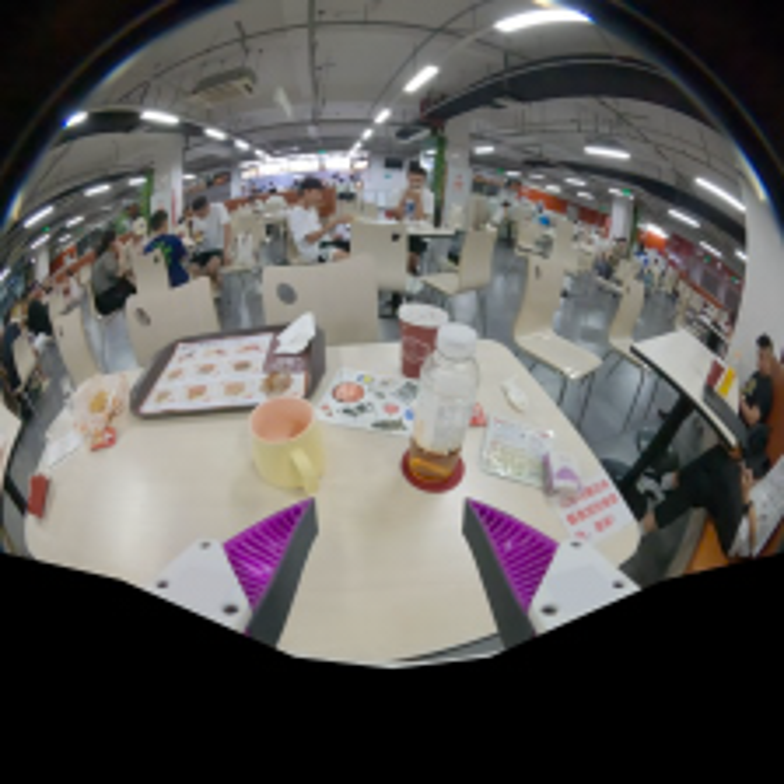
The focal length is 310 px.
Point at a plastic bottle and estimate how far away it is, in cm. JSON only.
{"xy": [449, 372], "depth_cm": 30.1}
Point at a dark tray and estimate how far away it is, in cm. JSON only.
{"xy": [313, 362], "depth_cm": 56.2}
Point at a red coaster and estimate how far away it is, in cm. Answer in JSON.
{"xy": [460, 474], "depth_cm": 41.1}
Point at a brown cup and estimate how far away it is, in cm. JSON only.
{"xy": [421, 323], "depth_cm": 51.1}
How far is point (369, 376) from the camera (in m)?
0.586
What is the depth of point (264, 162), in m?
5.423
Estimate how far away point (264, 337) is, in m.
0.673
